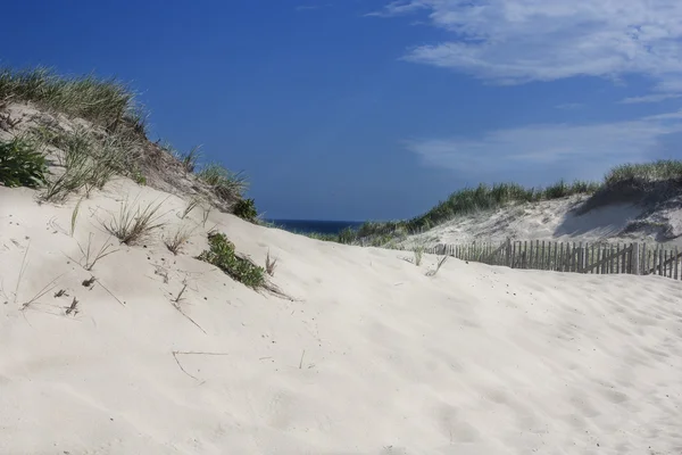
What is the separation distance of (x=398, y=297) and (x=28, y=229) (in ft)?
11.5

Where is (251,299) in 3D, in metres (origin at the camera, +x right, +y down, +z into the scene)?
(-0.70, 0.57, 5.12)

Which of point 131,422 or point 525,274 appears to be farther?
point 525,274

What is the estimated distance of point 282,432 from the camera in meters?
3.71

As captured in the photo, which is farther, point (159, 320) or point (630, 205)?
point (630, 205)

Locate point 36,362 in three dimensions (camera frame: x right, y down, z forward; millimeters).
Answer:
(-1606, 711, 3451)

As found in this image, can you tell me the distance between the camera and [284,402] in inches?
158

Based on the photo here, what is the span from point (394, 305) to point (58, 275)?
323cm

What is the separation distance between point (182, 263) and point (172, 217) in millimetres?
818

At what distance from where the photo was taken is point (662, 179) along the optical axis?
22.1 metres

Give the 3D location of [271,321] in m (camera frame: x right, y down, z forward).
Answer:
(-0.53, 0.71, 4.96)

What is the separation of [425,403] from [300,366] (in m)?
0.93

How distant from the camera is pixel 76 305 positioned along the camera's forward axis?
399cm

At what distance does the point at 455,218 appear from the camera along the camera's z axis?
25.6 m

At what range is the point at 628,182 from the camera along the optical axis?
2262cm

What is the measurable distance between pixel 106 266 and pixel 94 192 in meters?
1.13

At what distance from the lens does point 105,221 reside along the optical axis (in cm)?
498

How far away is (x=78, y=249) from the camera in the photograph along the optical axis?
4.46 metres

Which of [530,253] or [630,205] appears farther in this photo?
[630,205]

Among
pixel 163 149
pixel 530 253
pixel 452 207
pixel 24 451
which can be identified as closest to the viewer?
pixel 24 451

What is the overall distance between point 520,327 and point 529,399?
5.98 ft

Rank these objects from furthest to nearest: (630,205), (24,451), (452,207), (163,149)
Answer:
(452,207), (630,205), (163,149), (24,451)

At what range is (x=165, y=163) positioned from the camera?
844cm
